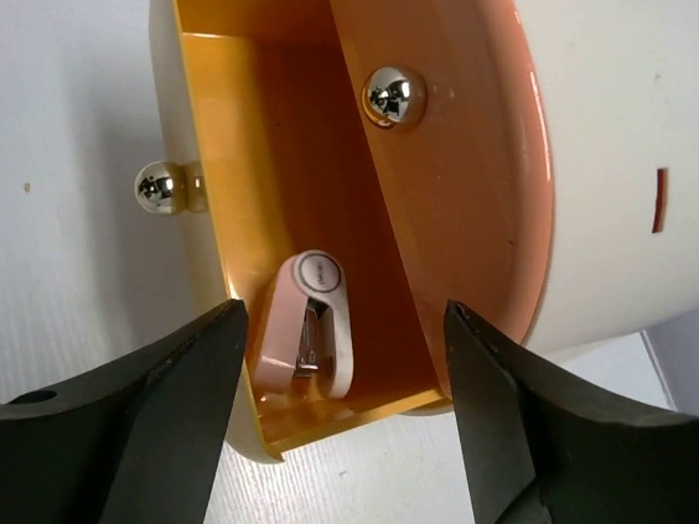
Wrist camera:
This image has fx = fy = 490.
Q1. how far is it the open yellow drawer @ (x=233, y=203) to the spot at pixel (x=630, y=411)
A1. 0.214 m

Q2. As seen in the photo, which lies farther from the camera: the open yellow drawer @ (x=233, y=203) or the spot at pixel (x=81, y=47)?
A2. the spot at pixel (x=81, y=47)

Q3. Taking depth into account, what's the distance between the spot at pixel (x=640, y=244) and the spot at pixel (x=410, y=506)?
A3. 0.267 m

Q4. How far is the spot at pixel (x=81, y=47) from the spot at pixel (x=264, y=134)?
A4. 0.181 m

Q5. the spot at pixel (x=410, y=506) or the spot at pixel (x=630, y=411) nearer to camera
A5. the spot at pixel (x=630, y=411)

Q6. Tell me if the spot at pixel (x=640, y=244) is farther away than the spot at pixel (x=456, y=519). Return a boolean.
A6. false

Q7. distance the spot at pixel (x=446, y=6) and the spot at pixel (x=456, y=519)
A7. 0.348 m

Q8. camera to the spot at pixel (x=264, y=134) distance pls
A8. 0.266 m

